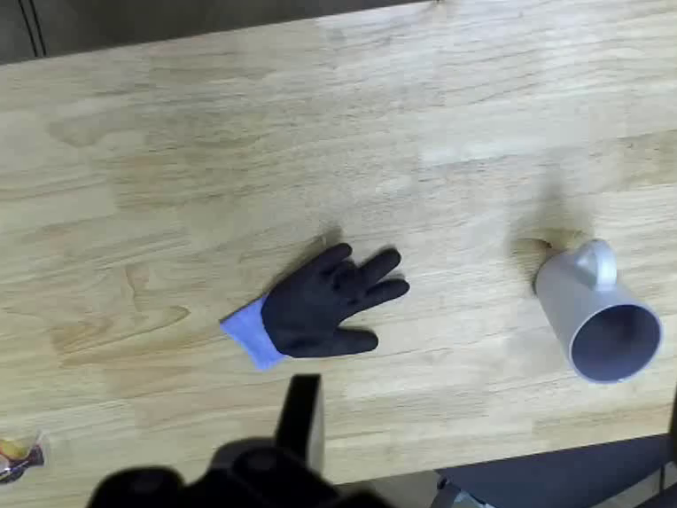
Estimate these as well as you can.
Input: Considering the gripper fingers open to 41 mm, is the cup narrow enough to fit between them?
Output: Nope
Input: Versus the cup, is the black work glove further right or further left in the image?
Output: Left
